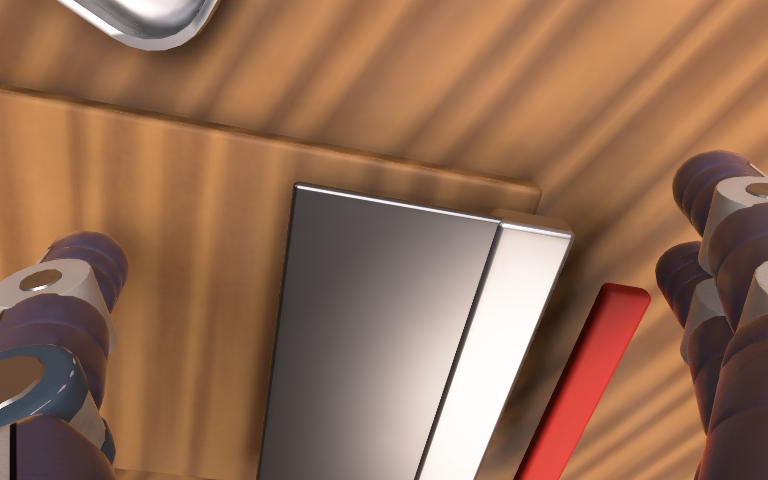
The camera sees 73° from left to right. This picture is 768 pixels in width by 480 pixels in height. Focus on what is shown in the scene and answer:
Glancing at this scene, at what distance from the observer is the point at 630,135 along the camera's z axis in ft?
0.496

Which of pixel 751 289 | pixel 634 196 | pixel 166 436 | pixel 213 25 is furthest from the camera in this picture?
pixel 166 436

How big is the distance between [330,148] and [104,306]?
0.224ft

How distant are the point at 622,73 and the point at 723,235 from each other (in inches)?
2.73

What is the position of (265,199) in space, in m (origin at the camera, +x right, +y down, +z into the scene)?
(-0.034, -0.012, 0.149)

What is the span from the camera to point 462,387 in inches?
6.40

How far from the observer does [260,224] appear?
0.153m

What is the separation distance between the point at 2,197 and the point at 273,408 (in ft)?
0.326

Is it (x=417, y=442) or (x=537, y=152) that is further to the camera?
(x=417, y=442)

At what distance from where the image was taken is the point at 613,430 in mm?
207

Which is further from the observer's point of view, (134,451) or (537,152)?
(134,451)

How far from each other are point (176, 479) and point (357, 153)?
0.524ft

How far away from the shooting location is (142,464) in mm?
198

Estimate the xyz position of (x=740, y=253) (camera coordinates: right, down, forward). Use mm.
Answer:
(56, 2, 83)

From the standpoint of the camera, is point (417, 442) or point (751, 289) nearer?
point (751, 289)

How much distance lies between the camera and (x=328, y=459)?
0.178m

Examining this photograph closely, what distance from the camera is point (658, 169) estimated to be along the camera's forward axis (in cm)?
15.6

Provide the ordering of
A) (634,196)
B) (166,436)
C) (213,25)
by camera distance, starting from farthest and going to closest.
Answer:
(166,436) → (634,196) → (213,25)

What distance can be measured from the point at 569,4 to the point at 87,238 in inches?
5.22

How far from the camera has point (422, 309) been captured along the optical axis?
0.150 metres

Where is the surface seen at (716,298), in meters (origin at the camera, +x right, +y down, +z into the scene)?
(0.067, 0.012, 0.106)

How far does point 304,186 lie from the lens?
0.132 meters

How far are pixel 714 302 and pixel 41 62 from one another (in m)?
0.171
